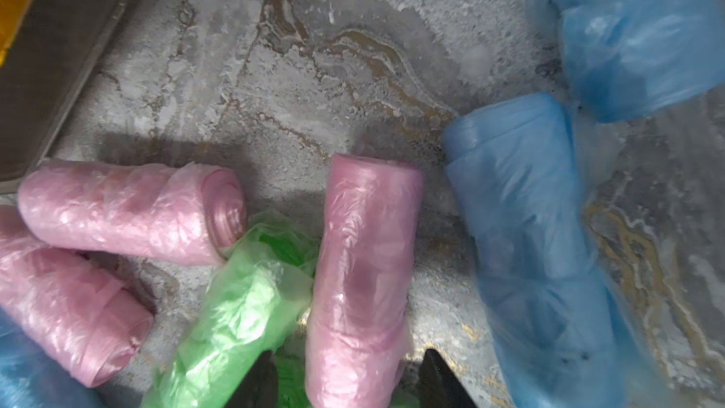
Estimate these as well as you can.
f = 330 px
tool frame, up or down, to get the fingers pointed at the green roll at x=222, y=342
down
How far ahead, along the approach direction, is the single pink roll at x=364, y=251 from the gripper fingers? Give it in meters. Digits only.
0.038
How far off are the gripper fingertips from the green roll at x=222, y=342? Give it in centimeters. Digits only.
6.8
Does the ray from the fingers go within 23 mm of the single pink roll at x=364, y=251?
Yes
